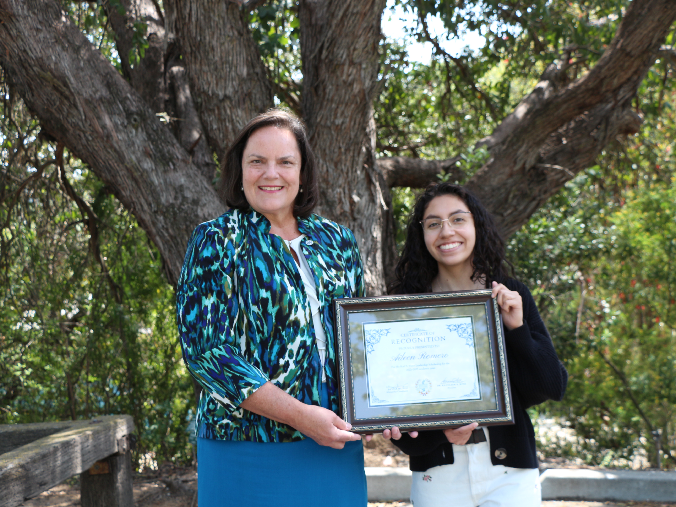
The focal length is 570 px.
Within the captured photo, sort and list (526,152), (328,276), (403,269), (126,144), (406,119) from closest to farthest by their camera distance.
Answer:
(328,276) → (403,269) → (126,144) → (526,152) → (406,119)

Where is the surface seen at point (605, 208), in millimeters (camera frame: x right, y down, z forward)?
(3285, -553, 7026)

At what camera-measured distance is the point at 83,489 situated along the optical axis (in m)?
3.34

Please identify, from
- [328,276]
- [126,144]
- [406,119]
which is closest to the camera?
[328,276]

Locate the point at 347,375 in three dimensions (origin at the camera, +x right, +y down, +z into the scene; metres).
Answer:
(0.03, 0.41, 1.90)

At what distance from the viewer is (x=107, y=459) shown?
3.30 metres

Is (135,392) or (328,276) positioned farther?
(135,392)

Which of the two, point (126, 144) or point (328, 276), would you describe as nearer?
point (328, 276)

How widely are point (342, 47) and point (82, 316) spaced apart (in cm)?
355

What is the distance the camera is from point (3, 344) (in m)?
5.08

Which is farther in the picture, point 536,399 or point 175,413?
point 175,413

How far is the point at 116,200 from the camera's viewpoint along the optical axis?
6.09 metres

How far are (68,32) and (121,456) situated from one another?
2577mm

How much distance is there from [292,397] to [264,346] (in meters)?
0.19

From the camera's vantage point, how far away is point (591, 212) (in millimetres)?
6522

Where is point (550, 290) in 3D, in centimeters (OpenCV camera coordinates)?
(237, 41, 636)

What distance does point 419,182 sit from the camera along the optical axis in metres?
5.71

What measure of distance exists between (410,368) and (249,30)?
3.22 meters

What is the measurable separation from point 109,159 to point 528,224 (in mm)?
4380

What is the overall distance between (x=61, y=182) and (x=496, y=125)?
480 centimetres

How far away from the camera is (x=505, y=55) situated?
6.08 m

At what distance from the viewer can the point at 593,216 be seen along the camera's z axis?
262 inches

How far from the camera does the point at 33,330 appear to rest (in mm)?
5152
